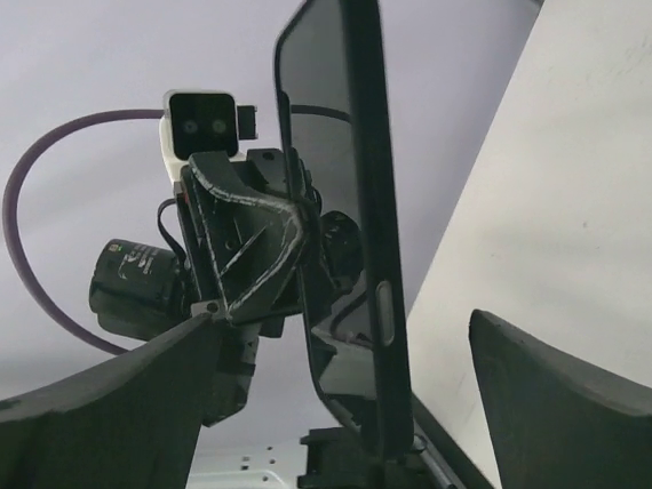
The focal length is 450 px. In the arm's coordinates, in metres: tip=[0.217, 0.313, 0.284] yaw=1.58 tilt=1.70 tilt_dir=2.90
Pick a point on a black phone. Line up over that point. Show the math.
Black phone: pixel (328, 56)
Spot straight below the gripper: (344, 321)
Gap right in the picture ≈ 0.066 m, after correcting for the viewing angle (in raw pixels, the point is left of the landing spot)
Gap up in the picture ≈ 0.026 m
Picture right, in the arm's axes = (cos(yaw), sin(yaw)) = (cos(1.58), sin(1.58)) = (-0.009, 1.000)
Picture up, in the arm's axes = (-sin(yaw), cos(yaw)) = (-1.000, -0.009)
Move = gap right × picture right + gap up × picture up = 0.066 × (-0.009, 1.000) + 0.026 × (-1.000, -0.009) = (-0.027, 0.066) m
Goal = tip + move = (0.217, 0.313) + (-0.027, 0.066) = (0.190, 0.379) m
Distance to move = √((-0.027)² + 0.066²) = 0.071 m
Lined up before moving (within 0.02 m)? 0.071 ≥ 0.02, so no
